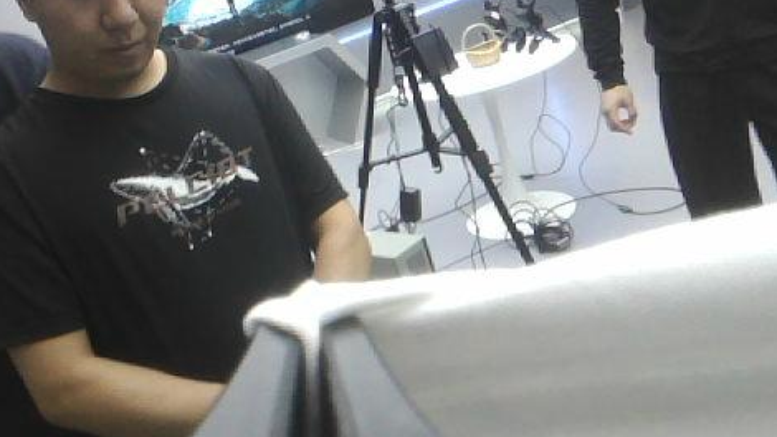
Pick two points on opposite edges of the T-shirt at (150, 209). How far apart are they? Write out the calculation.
Real span ≈ 33.5 cm
Edges: (130, 361), (171, 50)
Apparent span = √((171 − 130)² + (361 − 50)²) = 314 px
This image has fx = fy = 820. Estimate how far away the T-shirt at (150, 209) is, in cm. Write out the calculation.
Distance = focal length × real span / apparent span = 820 × 33.5 / 314 = 87.5 cm
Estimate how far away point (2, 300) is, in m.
0.800
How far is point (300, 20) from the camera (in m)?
3.845
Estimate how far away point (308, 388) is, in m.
0.103
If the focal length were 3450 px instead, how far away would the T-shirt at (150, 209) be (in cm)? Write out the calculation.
Distance = focal length × real span / apparent span = 3450 × 33.5 / 314 = 368.1 cm
